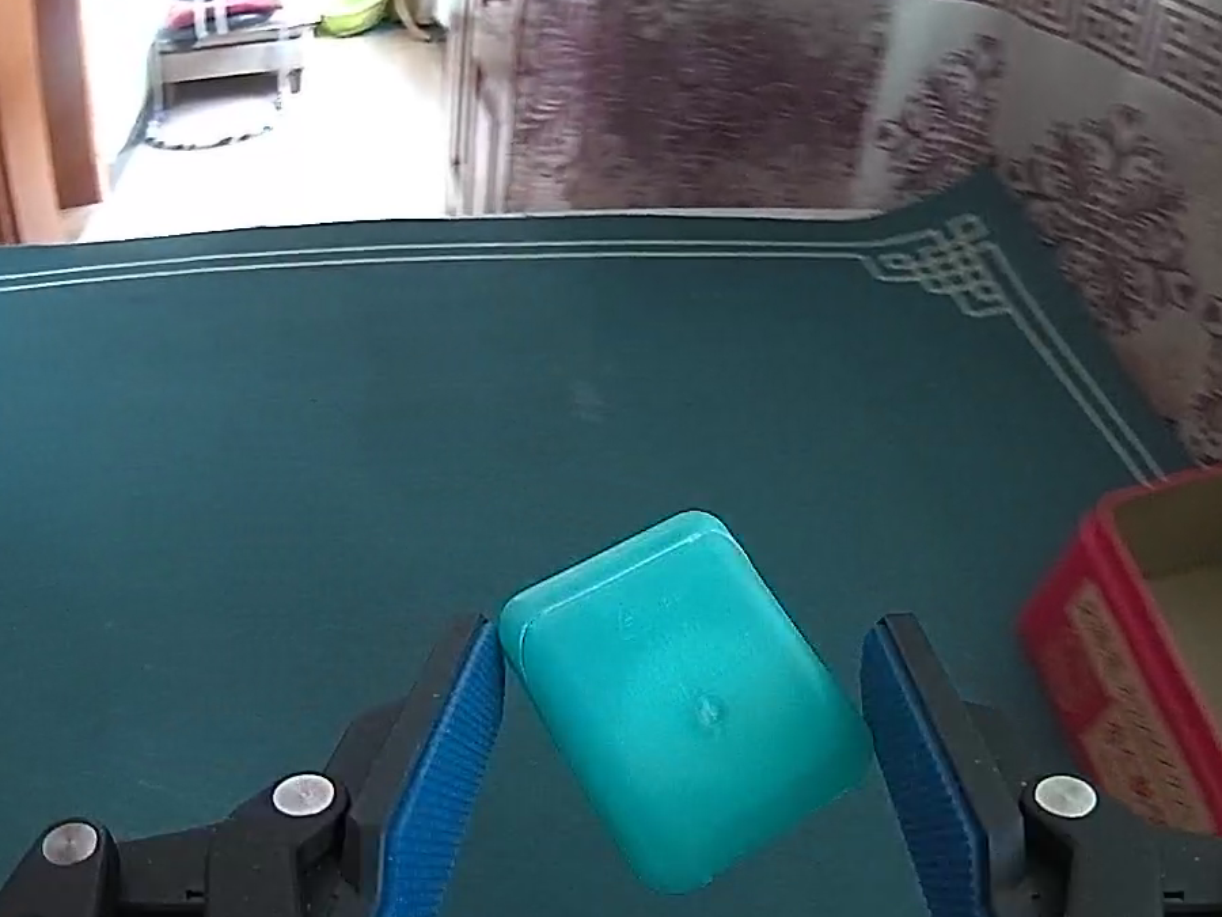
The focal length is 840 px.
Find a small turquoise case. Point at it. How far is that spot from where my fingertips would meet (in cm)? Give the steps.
Where the fingertips would meet: pixel (674, 638), depth ≈ 13.1 cm
Small turquoise case: pixel (701, 723), depth ≈ 11.1 cm
Forward = object depth - fingertip depth = 11.1 - 13.1 = -2.0 cm
Right of the fingertips ≈ 0.4 cm
Down from the fingertips ≈ 0.8 cm
Total distance = √(forward² + right² + down²) = √((-2.0)² + 0.4² + 0.8²) = 2.2 cm
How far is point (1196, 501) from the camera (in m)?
0.277
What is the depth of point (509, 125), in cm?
43.4
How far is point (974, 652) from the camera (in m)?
0.268
